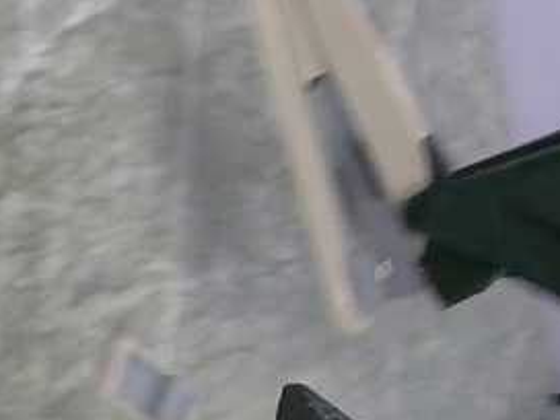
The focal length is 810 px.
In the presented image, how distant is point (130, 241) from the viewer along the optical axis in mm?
393

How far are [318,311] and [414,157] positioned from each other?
0.204m

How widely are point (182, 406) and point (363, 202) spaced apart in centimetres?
14.9

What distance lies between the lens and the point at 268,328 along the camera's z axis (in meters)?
0.469

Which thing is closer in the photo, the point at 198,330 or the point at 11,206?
the point at 11,206

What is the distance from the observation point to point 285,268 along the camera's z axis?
48.9cm

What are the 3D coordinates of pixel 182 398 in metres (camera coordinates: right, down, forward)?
(-0.050, 0.097, 0.406)

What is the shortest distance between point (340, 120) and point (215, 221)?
0.133 metres

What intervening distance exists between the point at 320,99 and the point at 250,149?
0.148m

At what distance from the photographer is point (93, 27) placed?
15.59 inches

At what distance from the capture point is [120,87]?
0.404m

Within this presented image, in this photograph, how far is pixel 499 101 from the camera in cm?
76.7

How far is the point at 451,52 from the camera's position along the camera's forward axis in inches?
27.73

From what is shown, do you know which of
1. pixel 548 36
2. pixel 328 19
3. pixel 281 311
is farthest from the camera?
pixel 548 36

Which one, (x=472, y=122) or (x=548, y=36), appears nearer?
(x=472, y=122)

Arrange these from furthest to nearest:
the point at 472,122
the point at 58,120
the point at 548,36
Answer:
1. the point at 548,36
2. the point at 472,122
3. the point at 58,120

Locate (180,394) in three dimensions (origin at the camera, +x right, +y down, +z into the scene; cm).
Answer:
(-5.1, 9.4, 40.5)

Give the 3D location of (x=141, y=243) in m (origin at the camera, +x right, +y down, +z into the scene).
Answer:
(-0.069, 0.017, 0.398)

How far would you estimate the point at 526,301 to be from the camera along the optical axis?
2.491 feet

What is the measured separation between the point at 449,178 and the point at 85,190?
6.48 inches

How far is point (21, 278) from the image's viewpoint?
34.0 centimetres

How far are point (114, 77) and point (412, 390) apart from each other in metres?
0.320
